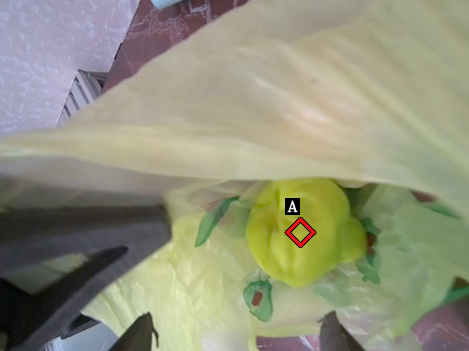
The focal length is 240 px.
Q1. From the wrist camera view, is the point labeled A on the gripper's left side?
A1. no

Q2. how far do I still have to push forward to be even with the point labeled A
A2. ~4.5 centimeters

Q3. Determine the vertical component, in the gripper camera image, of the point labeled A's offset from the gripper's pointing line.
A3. up 0.9 centimeters

